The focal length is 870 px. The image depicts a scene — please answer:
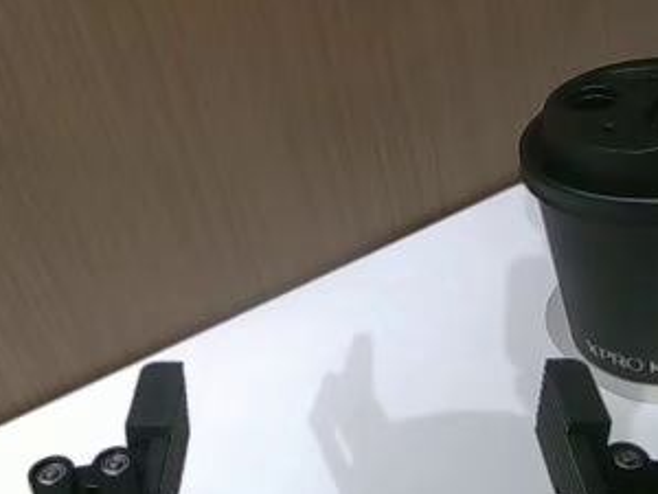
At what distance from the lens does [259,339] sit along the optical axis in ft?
1.30

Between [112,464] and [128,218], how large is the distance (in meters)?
0.23

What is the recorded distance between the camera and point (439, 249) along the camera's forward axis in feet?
1.40

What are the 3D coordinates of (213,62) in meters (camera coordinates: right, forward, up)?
(-0.049, 0.364, 0.078)

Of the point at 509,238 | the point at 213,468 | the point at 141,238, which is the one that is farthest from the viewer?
the point at 509,238

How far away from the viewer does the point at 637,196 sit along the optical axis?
0.854 feet

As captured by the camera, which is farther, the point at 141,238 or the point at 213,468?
the point at 141,238

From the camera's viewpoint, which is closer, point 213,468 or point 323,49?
point 213,468

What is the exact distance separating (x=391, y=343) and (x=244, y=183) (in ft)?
0.32

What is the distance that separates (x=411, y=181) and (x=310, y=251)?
0.06m

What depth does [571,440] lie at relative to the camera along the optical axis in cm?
15.8

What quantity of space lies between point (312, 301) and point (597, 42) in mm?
207

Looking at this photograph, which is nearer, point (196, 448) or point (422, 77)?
point (196, 448)

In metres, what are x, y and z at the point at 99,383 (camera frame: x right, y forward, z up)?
(-0.103, 0.393, -0.061)

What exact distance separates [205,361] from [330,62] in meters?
0.15

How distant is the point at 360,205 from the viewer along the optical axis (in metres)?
0.43

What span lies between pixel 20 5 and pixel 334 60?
0.450 ft

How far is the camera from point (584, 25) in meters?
0.45

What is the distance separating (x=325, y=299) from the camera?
0.41 m

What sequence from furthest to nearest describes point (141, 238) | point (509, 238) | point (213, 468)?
1. point (509, 238)
2. point (141, 238)
3. point (213, 468)

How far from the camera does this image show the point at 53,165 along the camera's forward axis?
35.2 cm

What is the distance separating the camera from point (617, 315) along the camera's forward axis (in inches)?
11.63

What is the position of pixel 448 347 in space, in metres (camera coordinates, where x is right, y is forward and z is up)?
(0.050, 0.365, -0.042)
